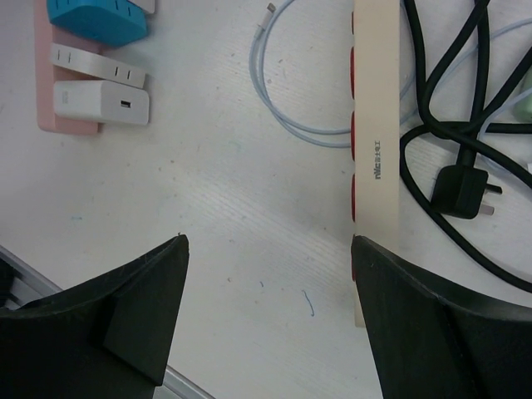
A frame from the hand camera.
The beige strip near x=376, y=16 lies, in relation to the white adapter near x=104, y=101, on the right side of it in the image.
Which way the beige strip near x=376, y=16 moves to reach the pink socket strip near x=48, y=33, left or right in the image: left.
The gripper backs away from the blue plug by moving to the right.
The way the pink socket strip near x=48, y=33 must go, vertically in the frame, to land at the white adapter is down.
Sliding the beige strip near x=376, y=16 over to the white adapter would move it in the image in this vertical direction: down.
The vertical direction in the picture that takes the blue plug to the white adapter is down.
